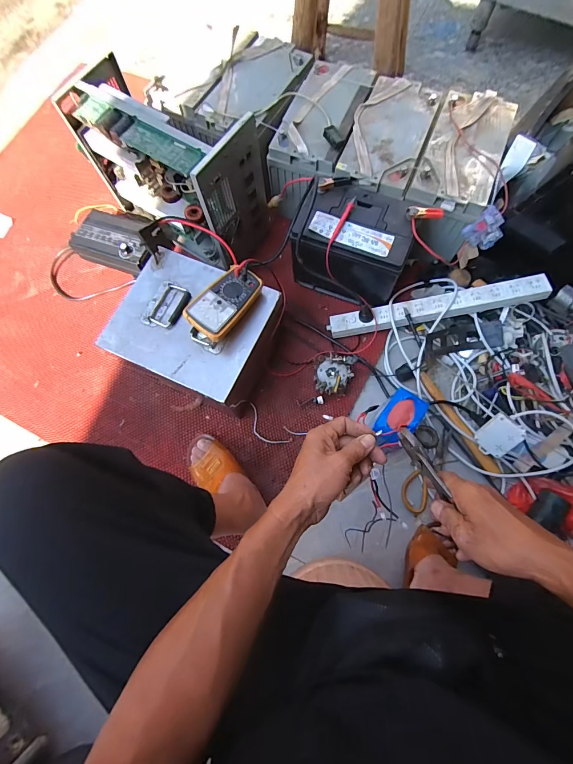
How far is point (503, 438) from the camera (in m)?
0.746
